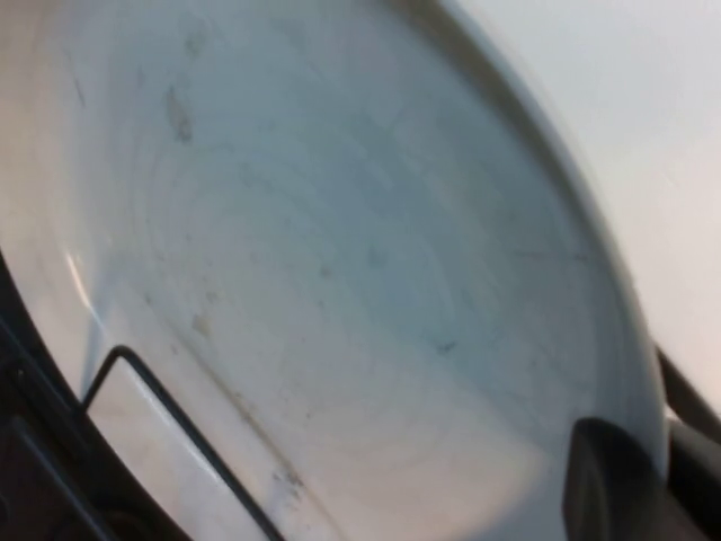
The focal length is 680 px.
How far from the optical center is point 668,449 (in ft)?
0.33

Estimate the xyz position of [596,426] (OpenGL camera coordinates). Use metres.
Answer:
(0.039, -0.023, -0.108)

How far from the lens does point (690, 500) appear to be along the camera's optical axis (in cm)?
9.5

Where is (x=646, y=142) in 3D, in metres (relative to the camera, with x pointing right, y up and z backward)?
(0.093, 0.043, -0.216)

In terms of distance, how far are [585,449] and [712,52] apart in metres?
0.14

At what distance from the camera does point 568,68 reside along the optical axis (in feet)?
0.73

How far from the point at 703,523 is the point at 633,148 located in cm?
15.3

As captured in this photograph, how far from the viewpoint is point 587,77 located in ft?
0.72

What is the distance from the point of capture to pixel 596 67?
8.51 inches

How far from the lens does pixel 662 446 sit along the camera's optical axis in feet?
0.34

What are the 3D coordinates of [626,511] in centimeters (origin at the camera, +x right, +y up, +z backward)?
(3.4, -2.9, -8.5)

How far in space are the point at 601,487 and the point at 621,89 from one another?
0.16 m

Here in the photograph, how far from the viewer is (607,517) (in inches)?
3.36

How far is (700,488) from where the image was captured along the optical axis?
0.09 meters

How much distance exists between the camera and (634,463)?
0.10 meters
